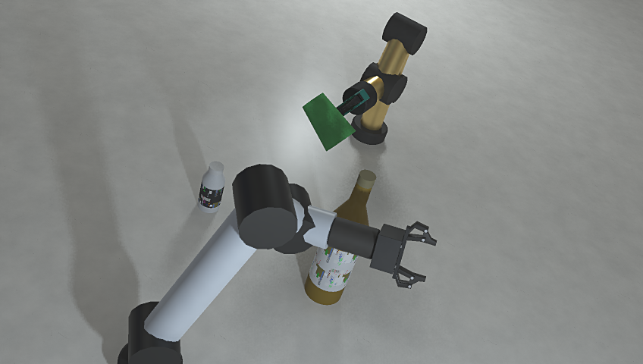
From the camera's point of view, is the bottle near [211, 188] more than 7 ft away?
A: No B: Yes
A
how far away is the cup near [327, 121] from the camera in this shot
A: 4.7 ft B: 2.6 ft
A
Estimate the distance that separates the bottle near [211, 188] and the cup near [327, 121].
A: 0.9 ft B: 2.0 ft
A
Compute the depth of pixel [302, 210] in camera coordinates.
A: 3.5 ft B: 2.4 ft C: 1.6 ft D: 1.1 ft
A
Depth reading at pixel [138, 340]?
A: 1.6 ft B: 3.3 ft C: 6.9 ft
B
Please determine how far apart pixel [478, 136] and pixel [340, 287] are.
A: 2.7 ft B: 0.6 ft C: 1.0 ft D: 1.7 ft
A
